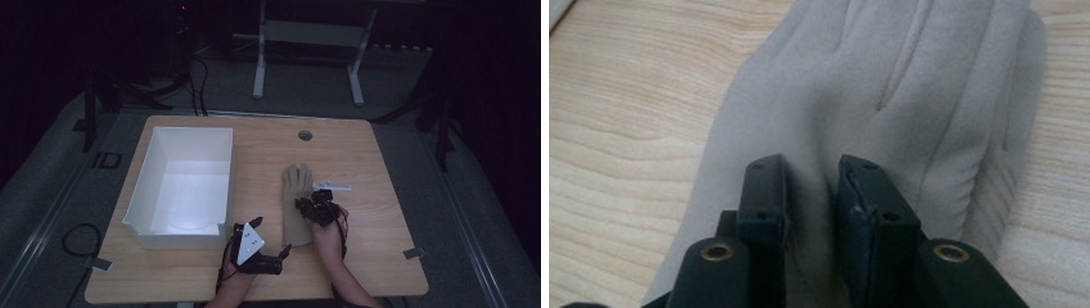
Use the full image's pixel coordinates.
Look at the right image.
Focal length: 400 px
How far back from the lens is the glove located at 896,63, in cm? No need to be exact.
About 12 cm.

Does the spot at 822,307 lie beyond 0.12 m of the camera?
No.

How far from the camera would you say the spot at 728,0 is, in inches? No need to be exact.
Roughly 8 in from the viewpoint.

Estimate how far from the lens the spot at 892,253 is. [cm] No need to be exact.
8 cm, roughly.

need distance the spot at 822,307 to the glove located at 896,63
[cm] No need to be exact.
Roughly 7 cm.

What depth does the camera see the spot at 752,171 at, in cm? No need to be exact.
About 10 cm from the camera.

